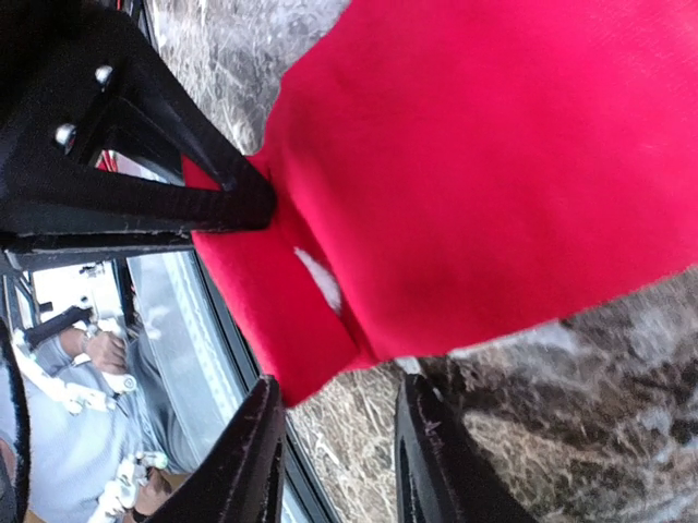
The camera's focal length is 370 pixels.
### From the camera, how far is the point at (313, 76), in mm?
88 mm.

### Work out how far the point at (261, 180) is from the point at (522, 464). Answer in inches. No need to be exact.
4 in.

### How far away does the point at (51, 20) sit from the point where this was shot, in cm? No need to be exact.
6 cm.

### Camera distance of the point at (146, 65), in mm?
83 mm.

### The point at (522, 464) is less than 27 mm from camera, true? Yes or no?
No.

